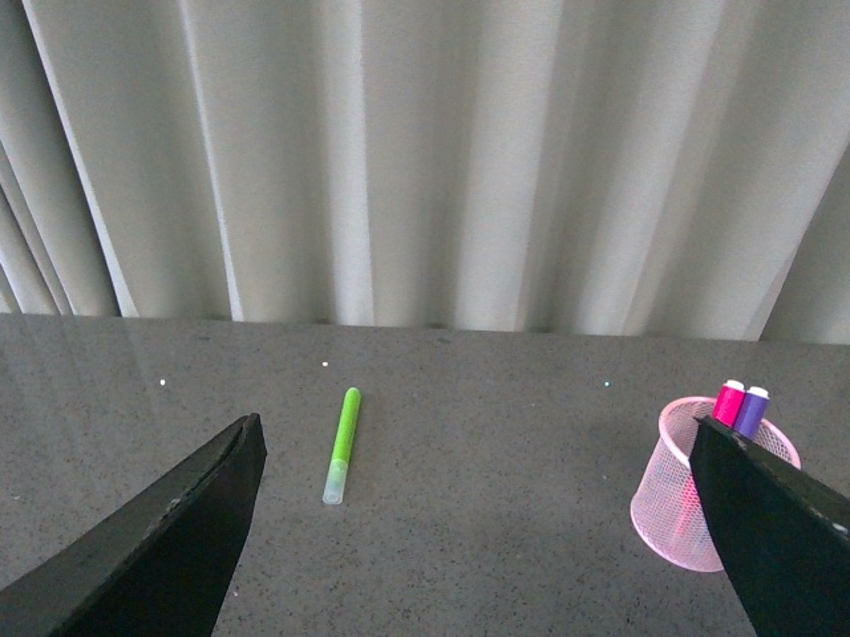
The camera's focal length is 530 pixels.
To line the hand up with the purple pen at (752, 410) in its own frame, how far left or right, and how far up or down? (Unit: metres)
0.207m right, 0.152m down
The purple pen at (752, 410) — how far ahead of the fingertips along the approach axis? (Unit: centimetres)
~19.3cm
